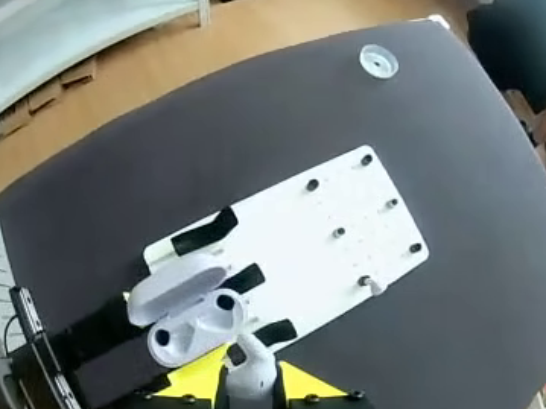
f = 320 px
Query: closer to camera: the point at (x=31, y=342) or the point at (x=294, y=295)?
Result: point at (x=31, y=342)
Query: The case @ (x=192, y=326) and the point at (x=370, y=327): how much farther off is the second one in centimeters?
Result: 19.6
Query: Can you tell me whether the point at (x=206, y=323) or the point at (x=155, y=237) is closer to the camera?
Result: point at (x=206, y=323)
Query: Camera distance of the point at (x=29, y=181) in centimeters?
Result: 33.5
Query: Give the depth of the point at (x=241, y=269) relative to the camera. I need it in centimeters.
Result: 32.6
